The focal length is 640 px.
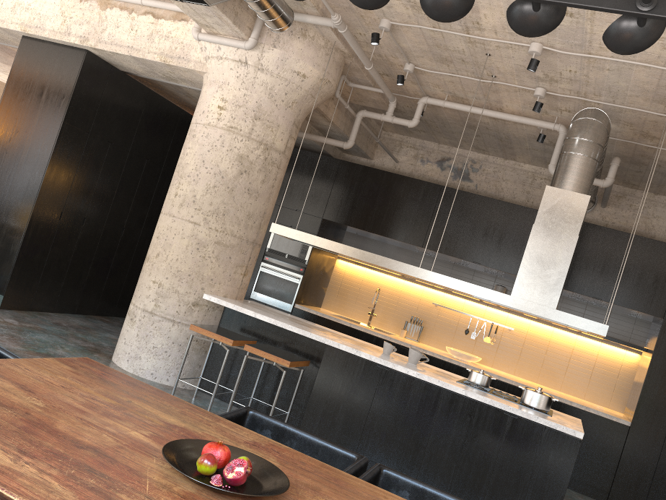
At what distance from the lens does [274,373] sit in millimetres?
6062

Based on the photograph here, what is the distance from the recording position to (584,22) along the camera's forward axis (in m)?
4.61

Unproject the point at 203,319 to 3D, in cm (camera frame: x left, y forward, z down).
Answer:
(126, 622, 67)

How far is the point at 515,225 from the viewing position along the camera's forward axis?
7.87m

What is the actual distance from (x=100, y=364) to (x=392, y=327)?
21.4 ft

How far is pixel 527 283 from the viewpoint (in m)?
5.35

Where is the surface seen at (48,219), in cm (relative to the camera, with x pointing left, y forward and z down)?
(323, 733, -35)

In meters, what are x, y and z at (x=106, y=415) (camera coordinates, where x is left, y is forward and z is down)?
(0.84, 2.37, 0.61)

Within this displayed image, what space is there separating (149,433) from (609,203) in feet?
25.1

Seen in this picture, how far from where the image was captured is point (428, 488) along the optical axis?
9.39 ft

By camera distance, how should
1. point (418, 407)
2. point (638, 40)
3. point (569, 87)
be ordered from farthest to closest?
point (569, 87)
point (418, 407)
point (638, 40)

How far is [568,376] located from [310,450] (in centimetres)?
621

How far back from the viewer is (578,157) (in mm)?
5386

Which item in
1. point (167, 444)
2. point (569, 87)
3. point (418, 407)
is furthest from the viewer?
point (569, 87)

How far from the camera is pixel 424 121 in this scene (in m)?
8.52

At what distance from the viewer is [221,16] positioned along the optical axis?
18.3ft

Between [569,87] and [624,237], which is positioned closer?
[569,87]

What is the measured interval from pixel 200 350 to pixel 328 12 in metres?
3.40

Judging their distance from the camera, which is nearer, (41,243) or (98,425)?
(98,425)

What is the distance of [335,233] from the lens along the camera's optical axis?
9.36 m

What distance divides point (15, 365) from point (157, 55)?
15.6 feet

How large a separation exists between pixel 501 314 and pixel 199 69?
5.09m
